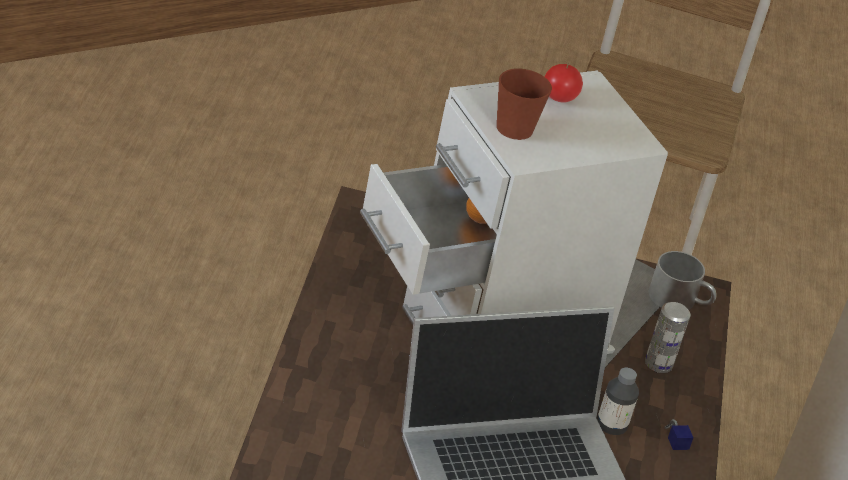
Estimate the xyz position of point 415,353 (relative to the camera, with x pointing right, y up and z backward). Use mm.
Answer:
(-14, -188, -3026)

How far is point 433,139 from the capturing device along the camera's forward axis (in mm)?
5448

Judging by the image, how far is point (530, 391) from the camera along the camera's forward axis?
313.2 cm

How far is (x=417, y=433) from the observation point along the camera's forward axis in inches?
121.85

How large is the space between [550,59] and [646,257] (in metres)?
0.997

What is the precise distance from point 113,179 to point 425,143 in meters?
0.951

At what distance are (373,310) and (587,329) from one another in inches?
17.29

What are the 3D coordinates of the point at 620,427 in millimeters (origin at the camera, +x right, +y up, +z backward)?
(343, -327, -3180)

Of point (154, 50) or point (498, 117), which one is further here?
point (154, 50)

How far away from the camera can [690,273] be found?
3.519 metres

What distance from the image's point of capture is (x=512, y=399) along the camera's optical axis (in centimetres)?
312.9

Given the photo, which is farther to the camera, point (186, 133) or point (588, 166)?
point (186, 133)

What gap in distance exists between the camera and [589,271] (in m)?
3.127

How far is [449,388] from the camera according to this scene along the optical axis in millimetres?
3078

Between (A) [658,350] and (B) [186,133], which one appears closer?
(A) [658,350]

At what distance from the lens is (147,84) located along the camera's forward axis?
213.57 inches

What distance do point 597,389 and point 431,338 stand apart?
13.46 inches
